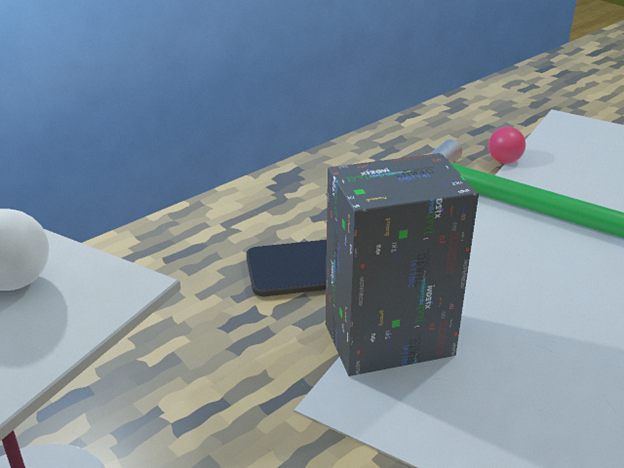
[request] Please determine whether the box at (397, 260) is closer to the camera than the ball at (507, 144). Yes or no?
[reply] Yes.
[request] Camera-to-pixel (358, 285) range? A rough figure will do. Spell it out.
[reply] Twenty-one inches.
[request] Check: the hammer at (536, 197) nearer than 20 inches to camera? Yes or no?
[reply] No.
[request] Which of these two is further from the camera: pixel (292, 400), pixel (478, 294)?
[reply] Pixel (478, 294).
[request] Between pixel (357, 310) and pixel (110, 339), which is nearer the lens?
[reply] Pixel (110, 339).
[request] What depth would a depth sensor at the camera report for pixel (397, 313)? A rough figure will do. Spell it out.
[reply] Twenty-two inches.
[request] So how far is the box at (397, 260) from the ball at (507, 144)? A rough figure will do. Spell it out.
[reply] Fifteen inches.
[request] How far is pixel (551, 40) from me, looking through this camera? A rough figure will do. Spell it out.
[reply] Sixty-three inches.
